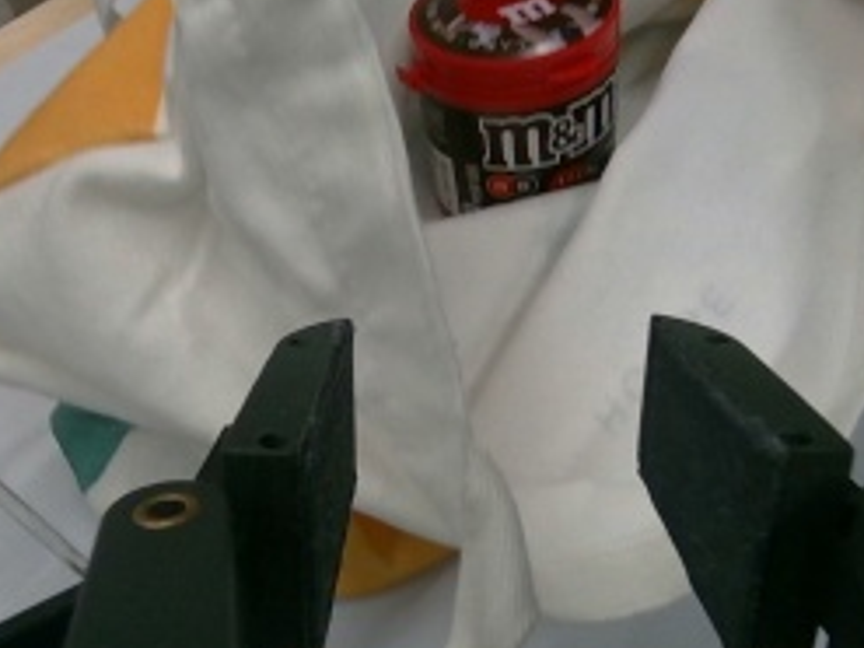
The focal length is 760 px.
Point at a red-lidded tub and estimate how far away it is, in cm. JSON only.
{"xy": [512, 22], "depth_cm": 21.7}
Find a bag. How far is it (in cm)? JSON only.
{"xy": [194, 215], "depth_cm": 17.8}
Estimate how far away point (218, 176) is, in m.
0.16
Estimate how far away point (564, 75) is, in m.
0.21
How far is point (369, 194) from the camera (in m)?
0.14
